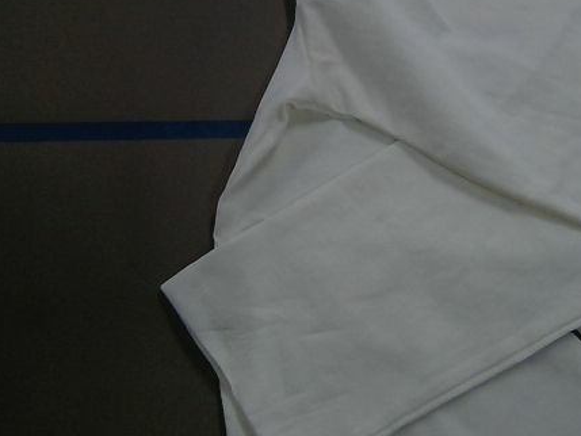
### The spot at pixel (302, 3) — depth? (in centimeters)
35.2 centimeters.

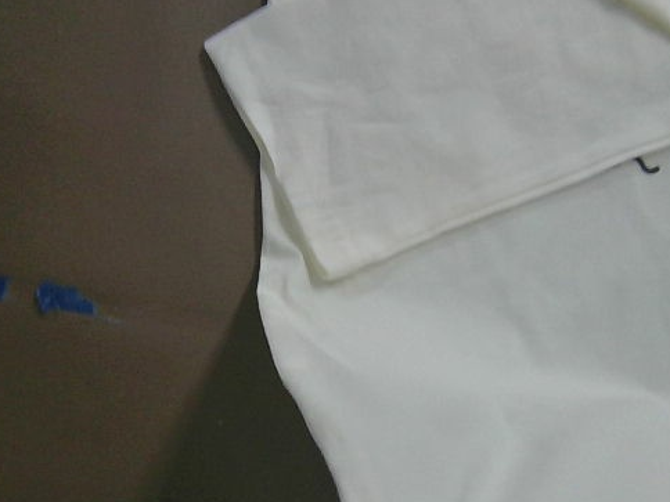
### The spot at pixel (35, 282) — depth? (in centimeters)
26.4 centimeters.

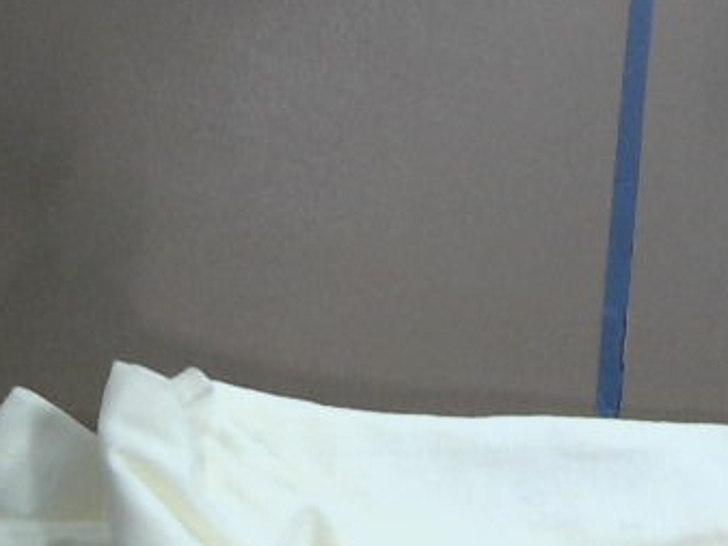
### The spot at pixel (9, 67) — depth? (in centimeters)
22.4 centimeters.

